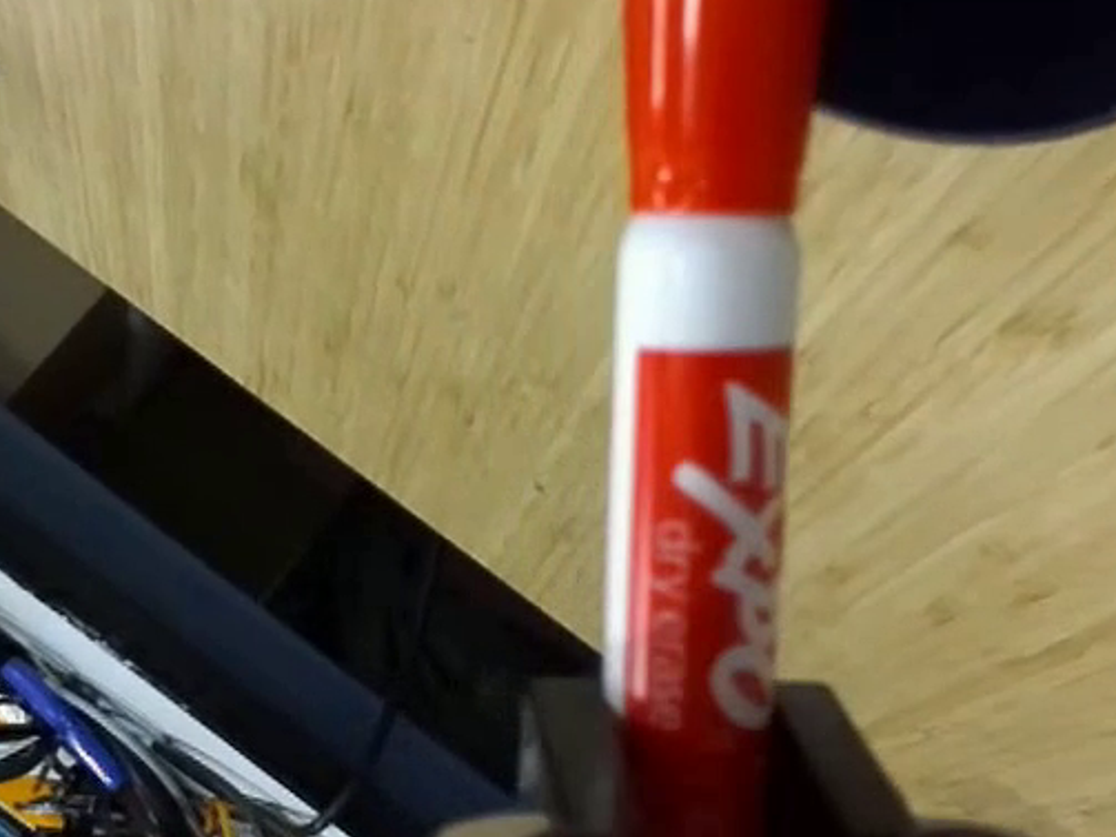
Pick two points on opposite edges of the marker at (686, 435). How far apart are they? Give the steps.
Physical size: about 1.6 cm
Edge pixels: (612, 430), (787, 442)
Size in pixels = sqrt((787 - 612)^2 + (442 - 430)^2) = 175 px
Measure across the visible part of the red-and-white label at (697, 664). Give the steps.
Physical size: about 1.4 cm
Edge pixels: (624, 661), (772, 668)
Size in pixels = sqrt((772 - 624)^2 + (668 - 661)^2) = 148 px
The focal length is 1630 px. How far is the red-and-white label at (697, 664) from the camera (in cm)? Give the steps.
Distance from the camera = focal length * physical size / size in pixels = 1630 * 1.4 / 148 = 15.4 cm
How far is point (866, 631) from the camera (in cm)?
58.4
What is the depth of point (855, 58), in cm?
19.4
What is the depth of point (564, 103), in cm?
43.5
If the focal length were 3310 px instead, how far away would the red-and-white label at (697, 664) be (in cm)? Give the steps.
Distance from the camera = focal length * physical size / size in pixels = 3310 * 1.4 / 148 = 31.3 cm
